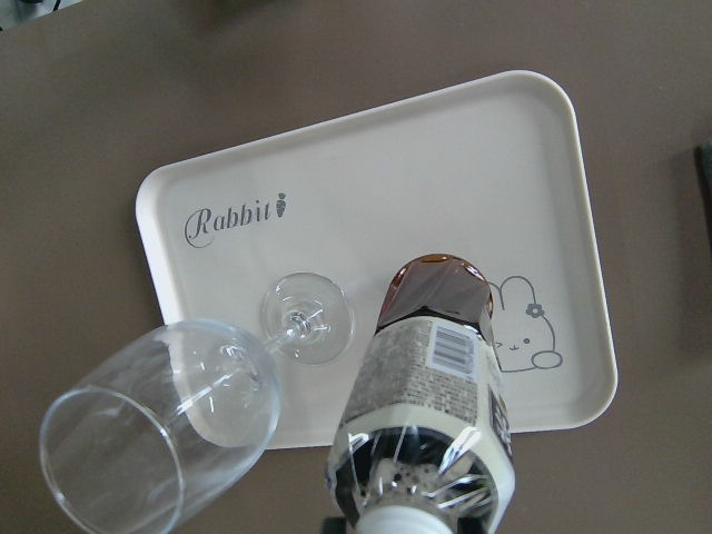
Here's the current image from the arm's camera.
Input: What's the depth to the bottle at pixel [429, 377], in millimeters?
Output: approx. 158 mm
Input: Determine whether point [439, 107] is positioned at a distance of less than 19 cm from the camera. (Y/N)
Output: N
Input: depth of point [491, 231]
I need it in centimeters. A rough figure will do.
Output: approx. 32 cm
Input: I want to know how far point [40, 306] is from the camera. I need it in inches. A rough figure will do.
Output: approx. 17 in
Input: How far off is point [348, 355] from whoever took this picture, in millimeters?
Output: approx. 365 mm
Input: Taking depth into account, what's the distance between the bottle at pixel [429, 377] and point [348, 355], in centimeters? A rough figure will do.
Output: approx. 21 cm
